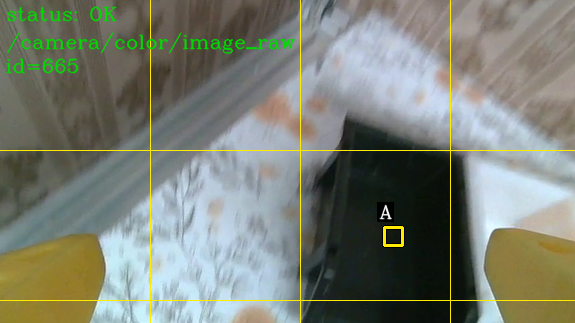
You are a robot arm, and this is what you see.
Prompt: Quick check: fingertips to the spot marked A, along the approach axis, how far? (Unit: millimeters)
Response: Estimated 219 mm.

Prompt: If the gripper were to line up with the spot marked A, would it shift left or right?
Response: Right, that's it.

